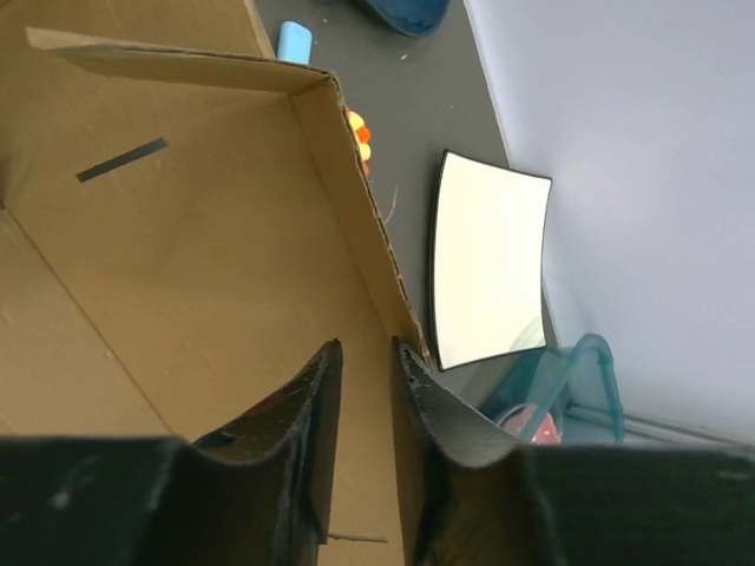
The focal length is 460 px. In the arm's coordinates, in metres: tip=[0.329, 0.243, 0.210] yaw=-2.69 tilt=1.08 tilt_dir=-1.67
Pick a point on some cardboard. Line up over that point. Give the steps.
Cardboard: at (174, 282)
Spot straight below the gripper: (221, 324)
Error right in the picture ≈ -0.016 m
Error up in the picture ≈ 0.020 m
Picture right, in the arm's axes = (cos(yaw), sin(yaw)) = (cos(-2.69), sin(-2.69)) = (-0.900, -0.436)
Picture up, in the arm's axes = (-sin(yaw), cos(yaw)) = (0.436, -0.900)
Move = error right * picture right + error up * picture up = -0.016 * (-0.900, -0.436) + 0.020 * (0.436, -0.900) = (0.023, -0.011) m
Target = tip + move = (0.329, 0.243) + (0.023, -0.011) = (0.352, 0.232) m
Distance to move = sqrt(0.023^2 + (-0.011)^2) = 0.025 m
Lined up before moving (within 0.02 m)? 0.025 >= 0.02, so no
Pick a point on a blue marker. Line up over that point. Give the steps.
Blue marker: at (295, 44)
Spot straight below the gripper: (221, 324)
Error right in the picture ≈ 0.086 m
Error up in the picture ≈ 0.187 m
Picture right, in the arm's axes = (cos(yaw), sin(yaw)) = (cos(-2.69), sin(-2.69)) = (-0.900, -0.436)
Picture up, in the arm's axes = (-sin(yaw), cos(yaw)) = (0.436, -0.900)
Move = error right * picture right + error up * picture up = 0.086 * (-0.900, -0.436) + 0.187 * (0.436, -0.900) = (0.004, -0.206) m
Target = tip + move = (0.329, 0.243) + (0.004, -0.206) = (0.333, 0.037) m
Distance to move = sqrt(0.004^2 + (-0.206)^2) = 0.206 m
Lined up before moving (within 0.02 m)? 0.206 >= 0.02, so no
